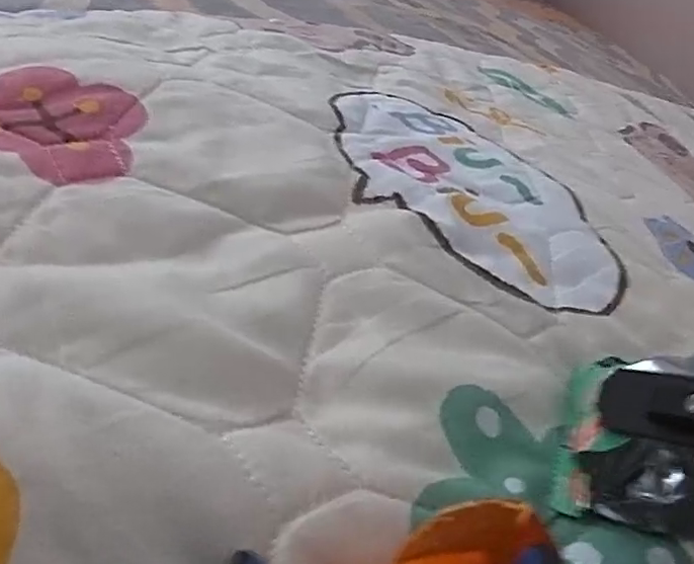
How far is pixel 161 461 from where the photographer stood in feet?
0.415

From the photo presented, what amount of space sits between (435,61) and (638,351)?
352 millimetres

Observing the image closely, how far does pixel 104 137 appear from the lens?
22.4 centimetres

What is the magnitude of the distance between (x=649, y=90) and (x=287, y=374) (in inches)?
49.66

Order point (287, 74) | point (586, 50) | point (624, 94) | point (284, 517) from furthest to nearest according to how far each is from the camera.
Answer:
point (586, 50), point (624, 94), point (287, 74), point (284, 517)

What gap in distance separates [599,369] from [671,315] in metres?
0.100

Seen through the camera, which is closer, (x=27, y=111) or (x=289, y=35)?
(x=27, y=111)

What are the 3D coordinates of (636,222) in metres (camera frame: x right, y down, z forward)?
(0.180, -0.044, 0.363)

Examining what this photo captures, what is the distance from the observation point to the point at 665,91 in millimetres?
1251

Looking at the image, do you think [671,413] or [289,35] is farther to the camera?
[289,35]

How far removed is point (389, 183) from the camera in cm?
27.5

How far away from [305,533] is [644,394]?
0.103 meters

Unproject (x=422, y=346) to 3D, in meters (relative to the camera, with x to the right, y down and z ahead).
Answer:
(0.024, 0.020, 0.195)

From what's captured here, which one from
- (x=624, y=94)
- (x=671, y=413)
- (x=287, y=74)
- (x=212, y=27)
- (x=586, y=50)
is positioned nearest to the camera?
(x=671, y=413)

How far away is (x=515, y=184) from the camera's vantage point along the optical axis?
12.85 inches

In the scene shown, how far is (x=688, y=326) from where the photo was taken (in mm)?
275

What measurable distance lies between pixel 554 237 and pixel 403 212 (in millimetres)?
85

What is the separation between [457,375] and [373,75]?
27.7cm

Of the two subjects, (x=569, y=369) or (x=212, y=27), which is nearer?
(x=569, y=369)

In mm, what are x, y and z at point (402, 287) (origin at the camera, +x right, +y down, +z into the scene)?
(19, 2, 217)

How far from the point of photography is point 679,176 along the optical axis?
533mm

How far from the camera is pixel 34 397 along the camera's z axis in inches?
4.93

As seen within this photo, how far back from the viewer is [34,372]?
0.429ft
